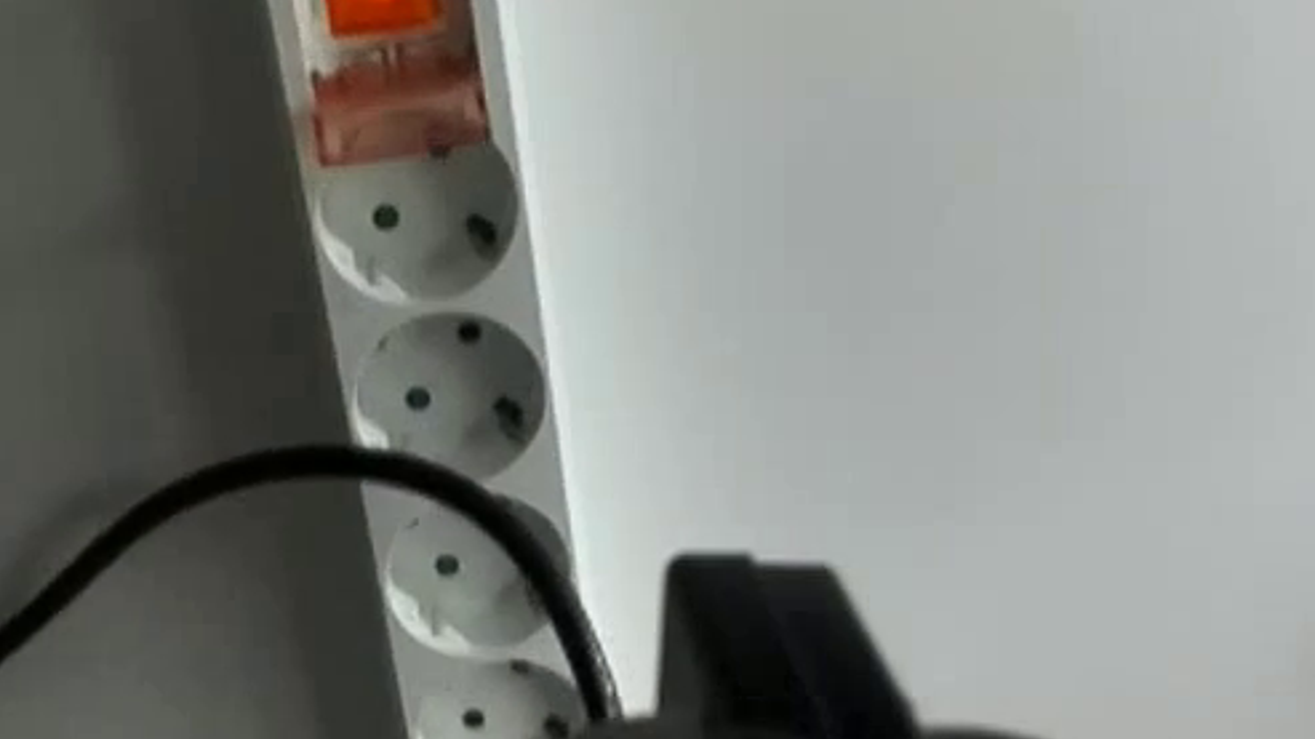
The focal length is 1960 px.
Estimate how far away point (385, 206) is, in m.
0.394
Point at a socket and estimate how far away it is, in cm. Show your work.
Position in the image: (454, 372)
Edges: (363, 358), (543, 418)
Apparent size = √((543 − 363)² + (418 − 358)²) = 190 px
Real size ≈ 4.0 cm
Depth = focal length × real size / apparent size = 1960 × 4.0 / 190 = 41.3 cm
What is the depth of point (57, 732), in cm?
49.2
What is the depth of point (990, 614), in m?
0.489
